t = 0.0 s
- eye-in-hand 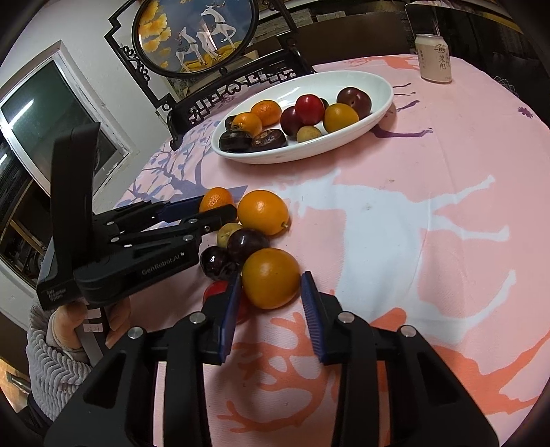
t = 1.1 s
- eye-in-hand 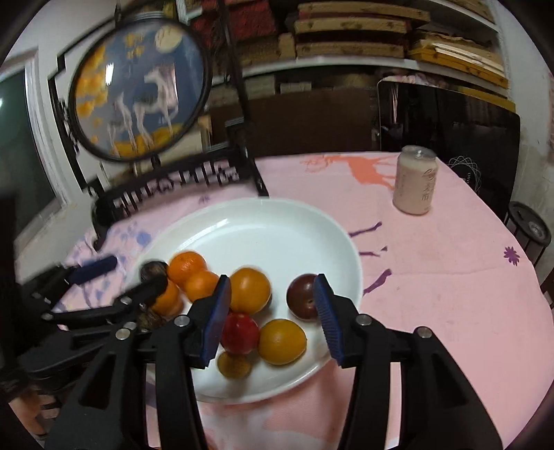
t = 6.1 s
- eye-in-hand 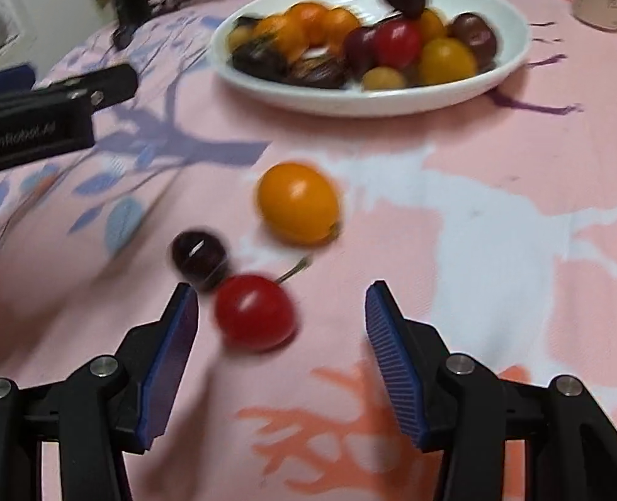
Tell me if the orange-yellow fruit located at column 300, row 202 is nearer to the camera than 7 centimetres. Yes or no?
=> No
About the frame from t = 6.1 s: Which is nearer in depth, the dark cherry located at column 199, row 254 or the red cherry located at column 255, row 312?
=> The red cherry
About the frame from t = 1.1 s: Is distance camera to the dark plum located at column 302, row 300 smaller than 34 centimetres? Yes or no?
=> Yes
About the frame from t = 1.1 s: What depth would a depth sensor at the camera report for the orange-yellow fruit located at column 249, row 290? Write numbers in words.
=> Fifteen centimetres
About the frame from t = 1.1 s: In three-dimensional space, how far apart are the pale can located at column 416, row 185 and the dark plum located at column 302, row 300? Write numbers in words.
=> Twenty-two centimetres
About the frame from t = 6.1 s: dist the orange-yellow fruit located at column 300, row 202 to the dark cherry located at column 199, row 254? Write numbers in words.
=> Five centimetres
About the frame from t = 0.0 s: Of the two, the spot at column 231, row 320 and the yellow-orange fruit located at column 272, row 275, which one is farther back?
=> The yellow-orange fruit located at column 272, row 275
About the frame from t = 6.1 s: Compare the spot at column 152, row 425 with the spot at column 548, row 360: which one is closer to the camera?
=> The spot at column 152, row 425
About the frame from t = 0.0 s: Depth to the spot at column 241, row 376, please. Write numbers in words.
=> Ten centimetres
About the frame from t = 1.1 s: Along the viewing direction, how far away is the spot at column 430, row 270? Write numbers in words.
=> Eighteen centimetres
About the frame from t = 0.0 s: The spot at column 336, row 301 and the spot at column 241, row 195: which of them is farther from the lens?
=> The spot at column 241, row 195
